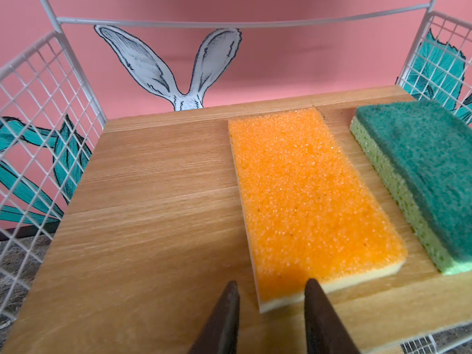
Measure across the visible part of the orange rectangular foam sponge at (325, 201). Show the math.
Physical size ≈ 6.8 cm
Opposite edges: (244, 216), (371, 194)
Size in the image = √((371 - 244)² + (216 - 194)²) = 129 px
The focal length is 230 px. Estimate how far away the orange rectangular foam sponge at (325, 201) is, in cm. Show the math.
Distance = focal length × physical size / size in the image = 230 × 6.8 / 129 = 12.1 cm
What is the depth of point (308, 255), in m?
0.103
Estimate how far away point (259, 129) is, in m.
0.162
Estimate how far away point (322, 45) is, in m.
0.336
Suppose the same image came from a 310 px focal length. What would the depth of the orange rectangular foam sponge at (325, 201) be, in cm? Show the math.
Distance = focal length × physical size / size in the image = 310 × 6.8 / 129 = 16.3 cm
